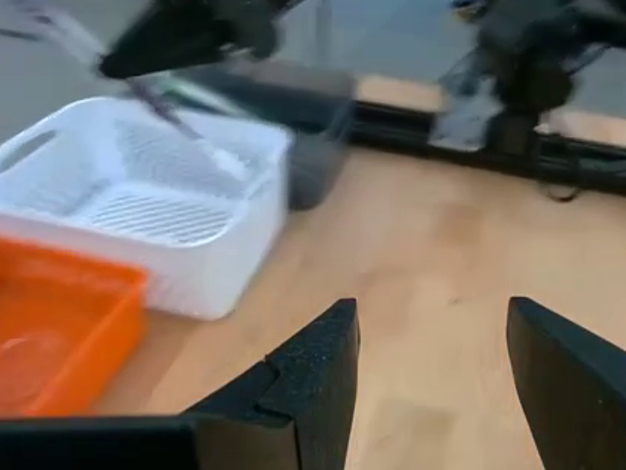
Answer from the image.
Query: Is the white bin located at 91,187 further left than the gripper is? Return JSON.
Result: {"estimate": true}
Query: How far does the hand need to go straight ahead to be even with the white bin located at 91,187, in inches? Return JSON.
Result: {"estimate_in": 12.5}
